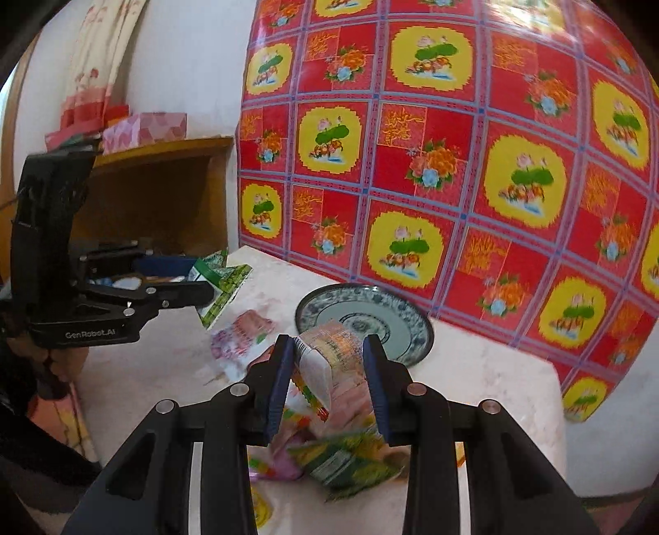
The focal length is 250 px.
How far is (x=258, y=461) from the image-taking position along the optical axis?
0.135 metres

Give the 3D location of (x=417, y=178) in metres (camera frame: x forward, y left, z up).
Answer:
(0.313, -0.118, 0.133)

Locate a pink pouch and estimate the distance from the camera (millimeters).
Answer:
(296, 454), 145 millimeters

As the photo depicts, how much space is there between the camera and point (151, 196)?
594mm

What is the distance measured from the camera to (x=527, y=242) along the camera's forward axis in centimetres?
25.7

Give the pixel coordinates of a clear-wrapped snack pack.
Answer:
[334, 354]

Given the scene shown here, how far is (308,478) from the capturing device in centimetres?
14.8

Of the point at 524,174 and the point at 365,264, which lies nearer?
the point at 524,174

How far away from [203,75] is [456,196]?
0.655 meters

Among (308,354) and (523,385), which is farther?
(523,385)

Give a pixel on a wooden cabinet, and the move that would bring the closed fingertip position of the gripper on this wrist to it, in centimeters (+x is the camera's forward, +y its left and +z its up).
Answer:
[165, 194], offset (45.9, 47.5, 27.1)

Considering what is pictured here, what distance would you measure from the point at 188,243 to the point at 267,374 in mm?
659

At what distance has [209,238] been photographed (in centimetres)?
55.7

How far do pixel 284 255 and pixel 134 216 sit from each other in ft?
1.735

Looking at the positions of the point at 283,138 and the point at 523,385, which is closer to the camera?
the point at 523,385

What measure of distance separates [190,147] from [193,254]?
32.1 cm

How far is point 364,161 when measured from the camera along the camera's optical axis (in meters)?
0.342

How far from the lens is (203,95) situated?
46.1 cm

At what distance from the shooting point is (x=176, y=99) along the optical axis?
527 millimetres

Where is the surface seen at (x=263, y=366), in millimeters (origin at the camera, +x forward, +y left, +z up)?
(93, 26, -36)
